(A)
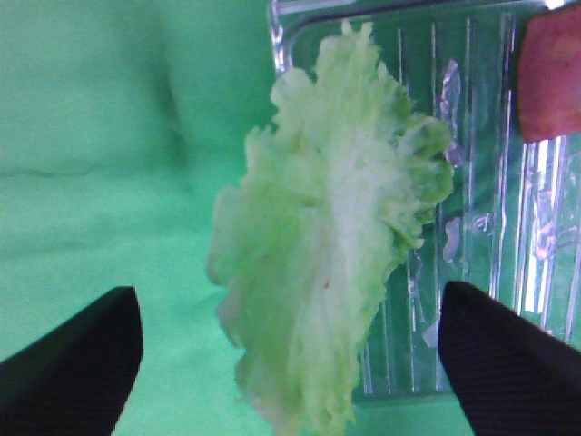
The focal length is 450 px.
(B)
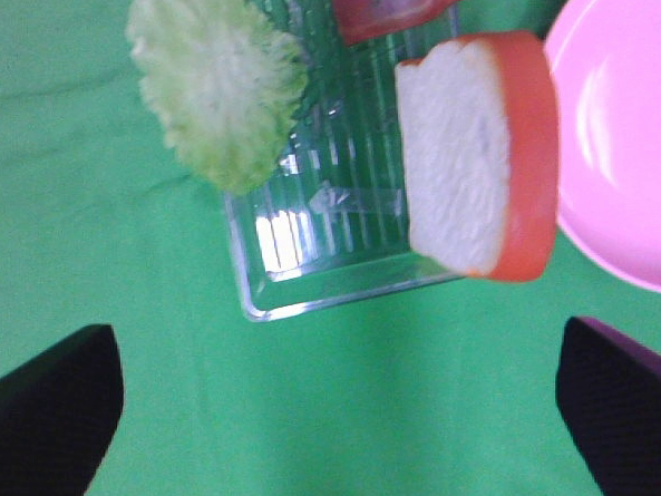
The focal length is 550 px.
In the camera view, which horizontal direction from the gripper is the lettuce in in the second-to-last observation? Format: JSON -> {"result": "right"}
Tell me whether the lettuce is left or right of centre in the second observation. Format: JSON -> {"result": "left"}
